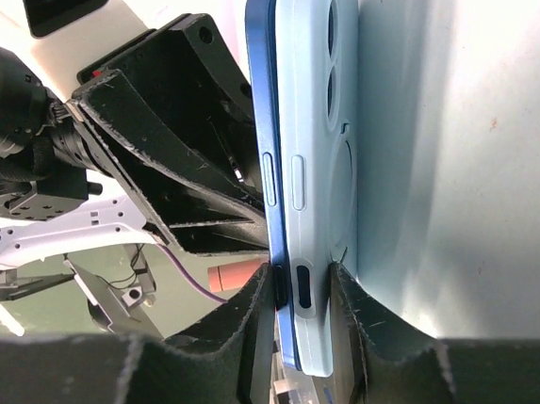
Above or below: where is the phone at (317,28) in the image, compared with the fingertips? above
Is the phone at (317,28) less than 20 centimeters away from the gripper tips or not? yes
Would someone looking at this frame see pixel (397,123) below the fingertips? no
